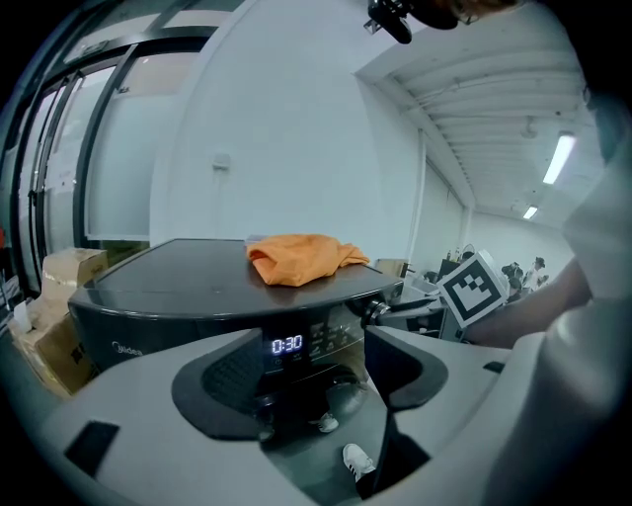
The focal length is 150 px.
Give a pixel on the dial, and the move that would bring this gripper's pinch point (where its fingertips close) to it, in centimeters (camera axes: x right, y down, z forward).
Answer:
[373, 310], offset (9.4, 4.7, 14.1)

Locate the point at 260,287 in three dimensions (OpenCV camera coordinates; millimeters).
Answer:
(-80, 45, 202)

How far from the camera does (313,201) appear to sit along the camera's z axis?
37.55 inches

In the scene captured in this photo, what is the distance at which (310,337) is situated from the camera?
0.603 feet

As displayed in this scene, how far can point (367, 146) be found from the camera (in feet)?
3.382

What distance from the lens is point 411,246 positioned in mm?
1616

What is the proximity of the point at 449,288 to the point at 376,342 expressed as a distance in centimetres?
14.2

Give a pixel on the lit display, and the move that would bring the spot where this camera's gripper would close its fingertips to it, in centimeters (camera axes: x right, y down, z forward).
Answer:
[287,344], offset (-4.4, 5.7, 5.7)

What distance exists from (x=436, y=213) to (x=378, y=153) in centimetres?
180.4

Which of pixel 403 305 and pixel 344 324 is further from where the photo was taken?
pixel 403 305

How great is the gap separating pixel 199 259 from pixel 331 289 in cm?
27.8

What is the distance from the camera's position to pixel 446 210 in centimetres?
230.0

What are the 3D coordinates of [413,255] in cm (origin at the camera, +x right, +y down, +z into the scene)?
(139.1, 0.6, 194.9)

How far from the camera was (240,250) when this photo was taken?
15.84 inches

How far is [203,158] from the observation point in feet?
1.972

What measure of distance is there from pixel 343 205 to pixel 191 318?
109.0cm

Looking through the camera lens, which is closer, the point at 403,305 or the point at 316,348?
the point at 316,348

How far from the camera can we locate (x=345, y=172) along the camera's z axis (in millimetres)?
1002

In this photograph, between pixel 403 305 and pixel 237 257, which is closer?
pixel 403 305
